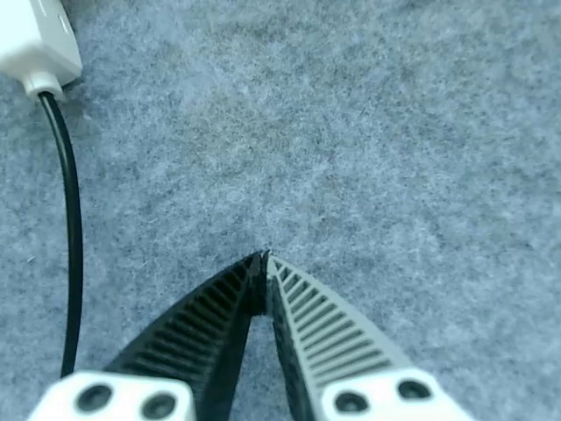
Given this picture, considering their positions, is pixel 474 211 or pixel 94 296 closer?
pixel 474 211

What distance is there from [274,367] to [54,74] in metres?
0.121

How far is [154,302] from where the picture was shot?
0.449 feet

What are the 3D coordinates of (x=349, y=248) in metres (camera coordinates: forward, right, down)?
(0.124, 0.022, 0.012)

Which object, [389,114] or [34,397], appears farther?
[34,397]

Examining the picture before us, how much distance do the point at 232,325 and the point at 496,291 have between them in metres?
0.077

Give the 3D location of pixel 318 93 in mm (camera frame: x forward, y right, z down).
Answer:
(127, 12, -38)

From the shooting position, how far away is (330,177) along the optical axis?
0.413ft

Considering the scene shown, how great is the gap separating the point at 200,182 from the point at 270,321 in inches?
2.04

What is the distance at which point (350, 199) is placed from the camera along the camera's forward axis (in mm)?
124

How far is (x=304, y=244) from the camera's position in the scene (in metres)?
0.127

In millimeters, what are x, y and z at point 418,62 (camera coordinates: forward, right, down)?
(121, 42, -45)

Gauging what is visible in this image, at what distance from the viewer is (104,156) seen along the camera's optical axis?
0.465 feet

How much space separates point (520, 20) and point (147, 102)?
12.0cm

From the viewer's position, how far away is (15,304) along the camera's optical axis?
0.149 metres

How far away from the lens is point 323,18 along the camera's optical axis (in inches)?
5.02

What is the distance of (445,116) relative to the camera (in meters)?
0.119

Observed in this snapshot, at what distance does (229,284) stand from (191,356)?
2.7 centimetres

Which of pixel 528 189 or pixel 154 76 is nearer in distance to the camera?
pixel 528 189

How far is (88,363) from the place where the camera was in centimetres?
14.1

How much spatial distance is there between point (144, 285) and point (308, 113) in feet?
0.266
